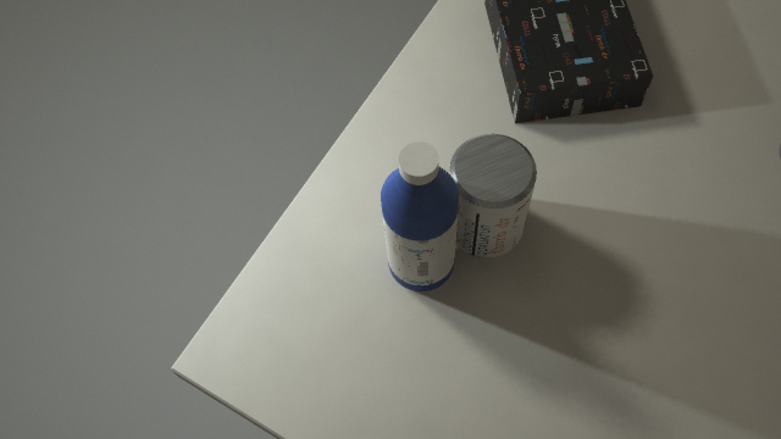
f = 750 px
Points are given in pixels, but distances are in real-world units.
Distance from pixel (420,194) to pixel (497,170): 9.6 centimetres
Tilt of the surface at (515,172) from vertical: 90 degrees
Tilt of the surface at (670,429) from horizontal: 0 degrees
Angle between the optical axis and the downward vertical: 27 degrees
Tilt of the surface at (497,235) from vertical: 0 degrees
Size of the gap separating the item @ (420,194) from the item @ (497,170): 0.4 centimetres
